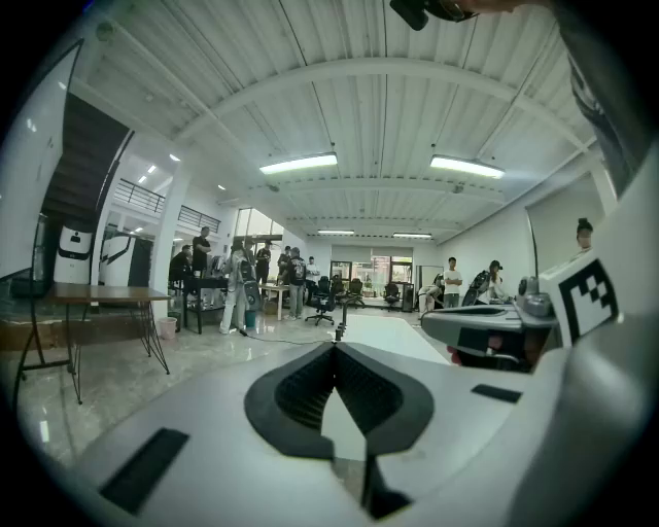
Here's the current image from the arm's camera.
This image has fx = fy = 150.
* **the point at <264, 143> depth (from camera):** 73.5 inches.
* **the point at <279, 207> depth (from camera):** 161.4 inches.
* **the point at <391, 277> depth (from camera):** 222.7 inches.
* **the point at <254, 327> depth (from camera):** 104.3 inches.
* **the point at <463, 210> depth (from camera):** 122.3 inches.
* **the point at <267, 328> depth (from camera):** 106.3 inches.
